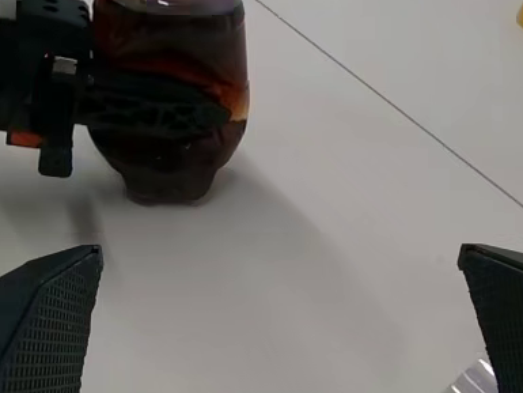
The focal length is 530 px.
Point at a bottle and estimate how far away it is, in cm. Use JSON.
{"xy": [169, 3], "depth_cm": 22.6}
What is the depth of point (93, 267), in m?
0.097
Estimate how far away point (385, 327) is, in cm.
24.0
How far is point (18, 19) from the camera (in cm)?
21.2
